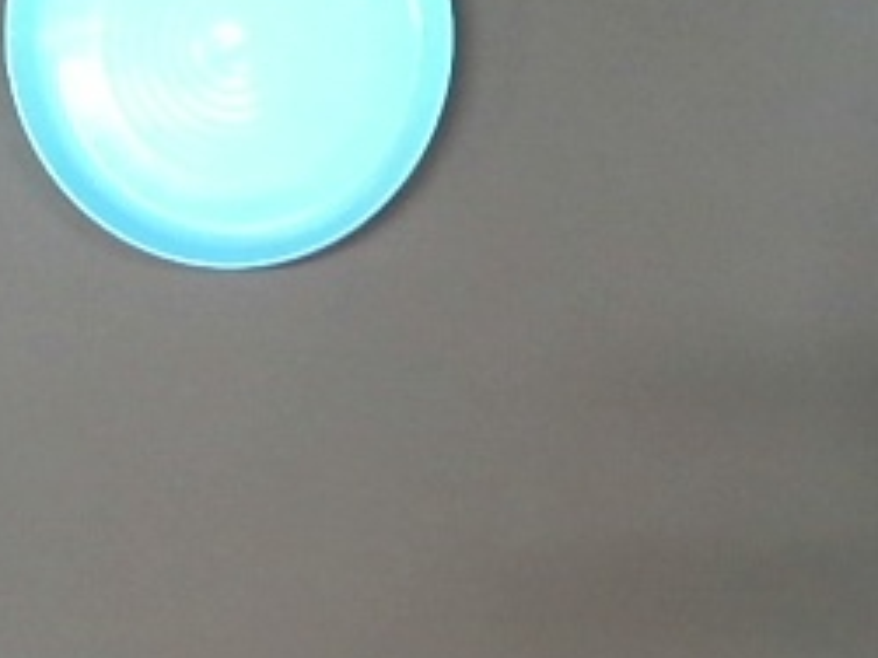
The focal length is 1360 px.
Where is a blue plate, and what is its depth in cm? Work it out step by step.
Position in the image: (225, 8)
Edges: (8, 35), (452, 35)
Apparent size = 452 - 8 = 444 px
True size: about 18.4 cm
Distance = focal length * true size / apparent size = 1360 * 18.4 / 444 = 56.4 cm
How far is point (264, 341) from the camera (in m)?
0.595
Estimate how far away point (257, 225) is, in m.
0.579
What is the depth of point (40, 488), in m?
0.612
